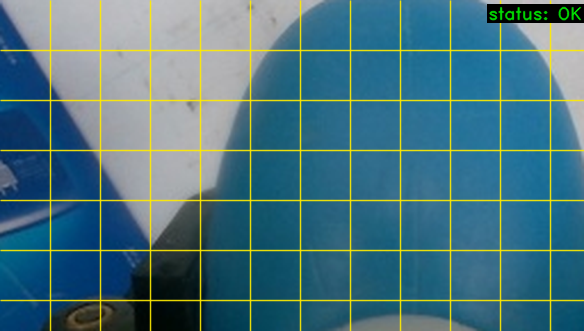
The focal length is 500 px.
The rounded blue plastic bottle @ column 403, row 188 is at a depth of 69 mm.
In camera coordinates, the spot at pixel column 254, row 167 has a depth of 77 mm.
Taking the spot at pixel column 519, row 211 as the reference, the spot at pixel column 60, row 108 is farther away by 279 mm.
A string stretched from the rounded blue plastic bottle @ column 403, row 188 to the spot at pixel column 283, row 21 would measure 279 mm.
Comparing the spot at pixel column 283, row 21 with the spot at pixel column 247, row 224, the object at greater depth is the spot at pixel column 283, row 21.
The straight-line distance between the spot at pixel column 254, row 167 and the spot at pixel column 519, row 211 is 40 mm.
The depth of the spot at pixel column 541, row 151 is 74 mm.
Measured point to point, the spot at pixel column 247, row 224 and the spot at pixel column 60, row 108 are 315 mm apart.
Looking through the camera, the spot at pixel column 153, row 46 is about 341 mm away.
